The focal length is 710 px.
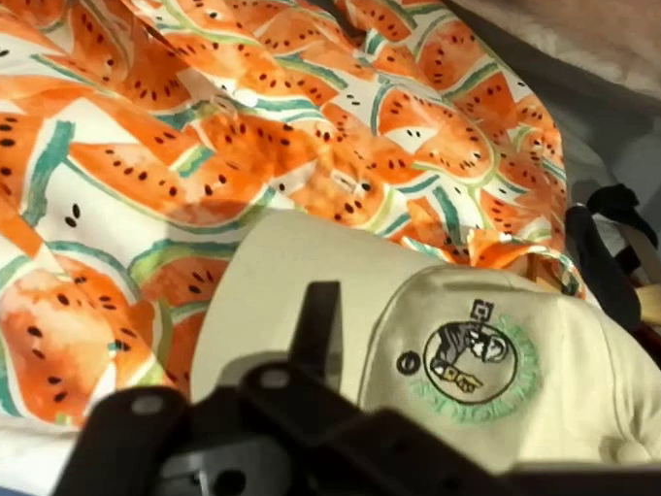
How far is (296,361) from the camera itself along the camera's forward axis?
0.414 feet

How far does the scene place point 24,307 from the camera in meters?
0.309

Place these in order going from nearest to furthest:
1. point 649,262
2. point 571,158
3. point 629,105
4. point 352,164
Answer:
point 352,164, point 649,262, point 571,158, point 629,105

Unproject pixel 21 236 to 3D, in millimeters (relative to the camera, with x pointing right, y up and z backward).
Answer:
(-136, 5, -331)

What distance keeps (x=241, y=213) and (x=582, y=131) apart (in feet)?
2.082

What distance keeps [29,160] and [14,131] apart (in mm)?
17

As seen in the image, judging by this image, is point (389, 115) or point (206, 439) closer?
point (206, 439)

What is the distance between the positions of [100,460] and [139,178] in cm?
28.0

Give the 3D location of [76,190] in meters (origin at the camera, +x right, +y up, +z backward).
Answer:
(-0.119, 0.027, -0.349)

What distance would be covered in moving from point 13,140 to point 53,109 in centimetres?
2.8

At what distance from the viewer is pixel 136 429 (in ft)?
0.347

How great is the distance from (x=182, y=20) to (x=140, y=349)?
0.258 metres

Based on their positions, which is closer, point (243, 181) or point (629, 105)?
point (243, 181)

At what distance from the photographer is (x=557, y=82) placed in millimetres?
875

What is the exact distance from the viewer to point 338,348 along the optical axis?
0.144 m

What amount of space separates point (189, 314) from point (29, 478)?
9.5cm

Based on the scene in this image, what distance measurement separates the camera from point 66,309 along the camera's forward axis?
12.28 inches

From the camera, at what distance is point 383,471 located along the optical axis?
0.088 m

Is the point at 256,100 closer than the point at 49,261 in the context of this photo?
No

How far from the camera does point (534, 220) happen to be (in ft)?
1.658

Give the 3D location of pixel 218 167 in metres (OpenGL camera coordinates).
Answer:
(-0.059, 0.044, -0.390)

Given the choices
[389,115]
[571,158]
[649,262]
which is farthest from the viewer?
[571,158]

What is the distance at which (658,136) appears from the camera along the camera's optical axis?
845 mm
